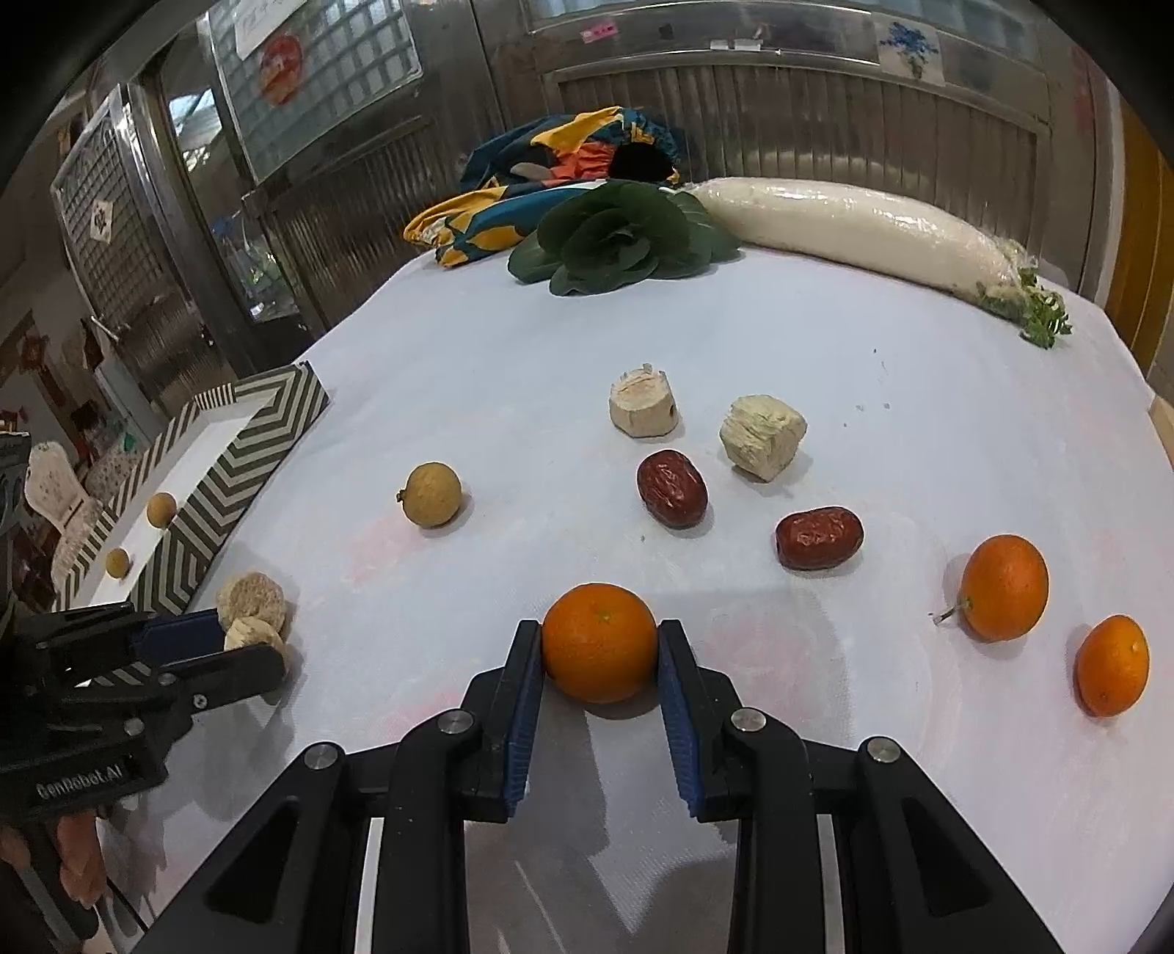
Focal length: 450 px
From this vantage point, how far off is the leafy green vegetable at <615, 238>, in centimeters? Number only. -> 29.6
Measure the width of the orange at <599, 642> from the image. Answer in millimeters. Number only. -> 29
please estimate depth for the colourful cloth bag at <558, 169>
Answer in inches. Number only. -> 16.1
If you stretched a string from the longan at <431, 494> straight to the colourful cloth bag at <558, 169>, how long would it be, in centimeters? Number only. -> 46.8
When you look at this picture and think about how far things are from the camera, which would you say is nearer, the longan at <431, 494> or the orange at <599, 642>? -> orange
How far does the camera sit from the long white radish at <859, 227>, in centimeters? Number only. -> 24.1
